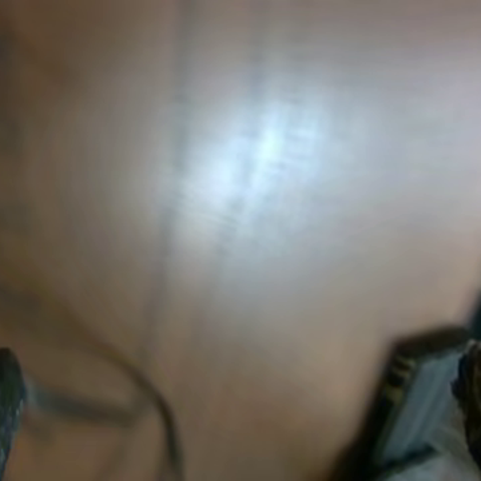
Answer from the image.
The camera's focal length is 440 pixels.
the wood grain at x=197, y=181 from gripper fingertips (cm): 9.6
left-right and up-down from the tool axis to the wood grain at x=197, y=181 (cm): left 1.4; up 2.1
